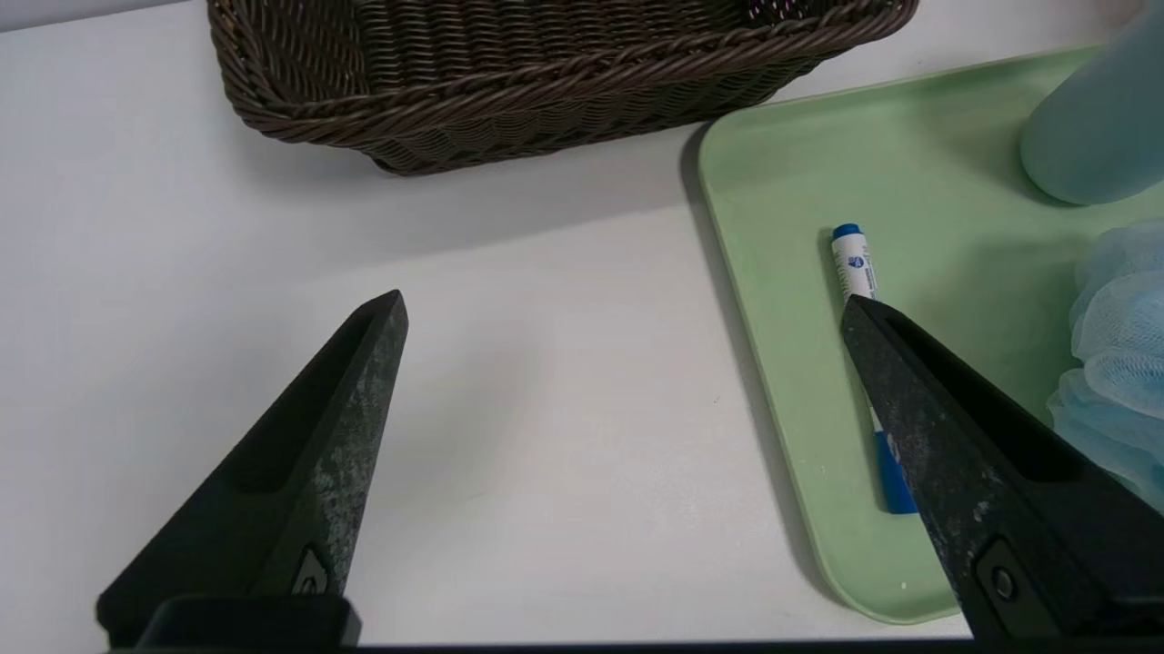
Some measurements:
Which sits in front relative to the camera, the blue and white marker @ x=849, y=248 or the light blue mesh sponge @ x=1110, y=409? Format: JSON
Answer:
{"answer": "light blue mesh sponge"}
